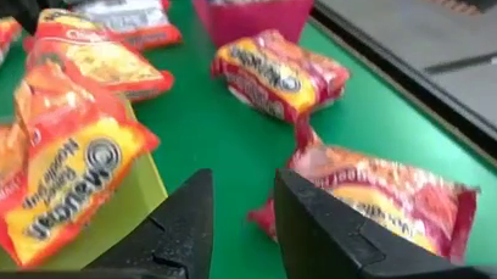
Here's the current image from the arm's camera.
What's the camera's distance to the pink bin at x=234, y=21? Tell me briefly. Its depth is about 45.3 centimeters.
